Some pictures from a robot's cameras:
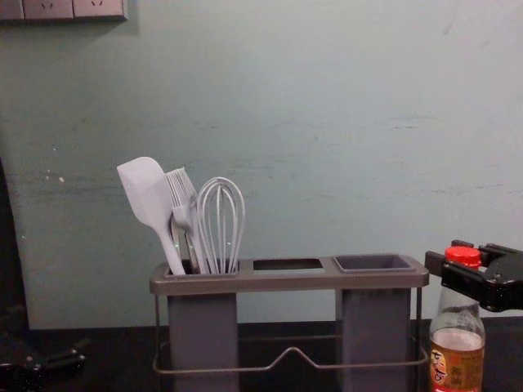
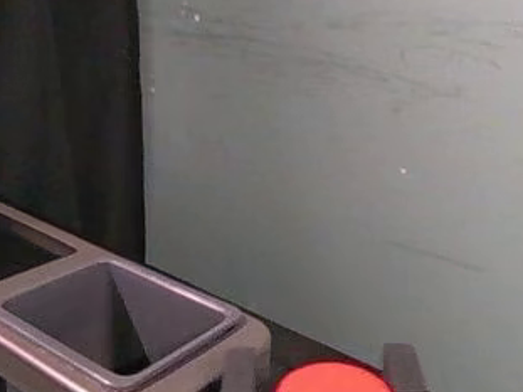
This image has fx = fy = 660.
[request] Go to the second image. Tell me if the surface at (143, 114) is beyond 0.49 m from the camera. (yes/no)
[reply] yes
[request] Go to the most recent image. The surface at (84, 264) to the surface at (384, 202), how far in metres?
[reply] 0.571 m
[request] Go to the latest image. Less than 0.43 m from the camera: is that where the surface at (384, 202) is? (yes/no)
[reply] no
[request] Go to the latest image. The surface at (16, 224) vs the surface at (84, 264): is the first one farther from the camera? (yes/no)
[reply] yes
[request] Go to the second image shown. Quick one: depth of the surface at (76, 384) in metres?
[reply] 0.177 m
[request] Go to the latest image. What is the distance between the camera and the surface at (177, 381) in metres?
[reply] 0.181 m
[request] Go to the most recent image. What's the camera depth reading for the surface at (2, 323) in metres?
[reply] 0.201 m
